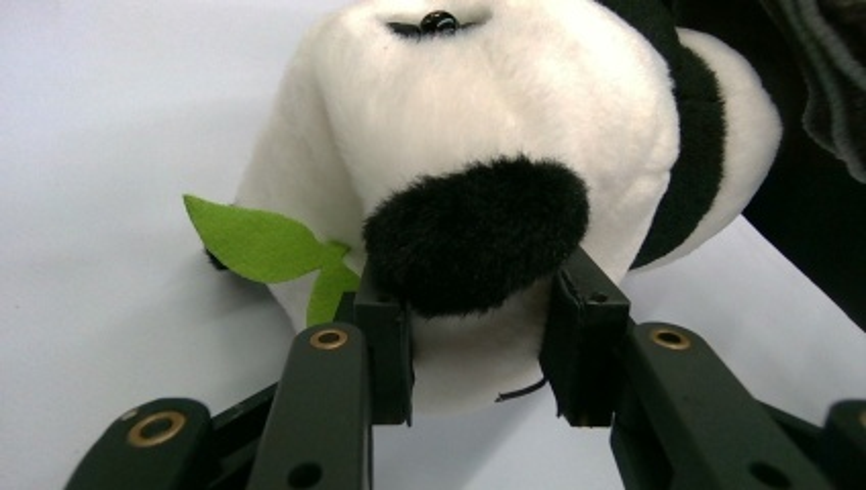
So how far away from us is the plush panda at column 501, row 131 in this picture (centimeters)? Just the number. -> 9.9
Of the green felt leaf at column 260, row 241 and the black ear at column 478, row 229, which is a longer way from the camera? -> green felt leaf
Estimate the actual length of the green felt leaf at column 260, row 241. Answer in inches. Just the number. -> 1.3
